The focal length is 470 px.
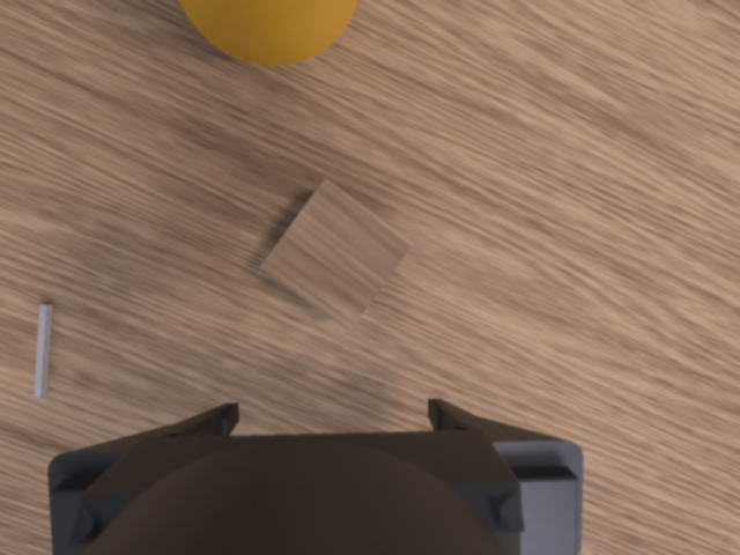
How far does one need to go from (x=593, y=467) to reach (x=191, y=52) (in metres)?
0.26

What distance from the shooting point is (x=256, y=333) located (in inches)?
8.05

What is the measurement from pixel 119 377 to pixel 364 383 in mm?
106

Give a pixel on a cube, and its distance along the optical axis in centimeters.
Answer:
(337, 254), 16.6 centimeters

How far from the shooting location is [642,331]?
222 millimetres

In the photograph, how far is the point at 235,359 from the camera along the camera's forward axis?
0.20 metres

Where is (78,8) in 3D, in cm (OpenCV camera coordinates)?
(-11.7, -10.8, 18.8)

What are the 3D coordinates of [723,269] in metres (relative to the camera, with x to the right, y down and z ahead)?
(0.169, -0.004, 0.224)

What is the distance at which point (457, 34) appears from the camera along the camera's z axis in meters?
0.20

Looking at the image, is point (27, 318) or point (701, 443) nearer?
point (27, 318)

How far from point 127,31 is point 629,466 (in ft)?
0.98

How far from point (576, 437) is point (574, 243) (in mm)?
93

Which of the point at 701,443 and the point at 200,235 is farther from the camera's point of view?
the point at 701,443

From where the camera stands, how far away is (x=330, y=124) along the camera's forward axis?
0.20 meters

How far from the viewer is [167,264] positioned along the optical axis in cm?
19.9

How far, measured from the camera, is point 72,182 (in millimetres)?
192

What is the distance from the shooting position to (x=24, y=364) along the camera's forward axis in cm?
19.6

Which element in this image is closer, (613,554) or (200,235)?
(200,235)
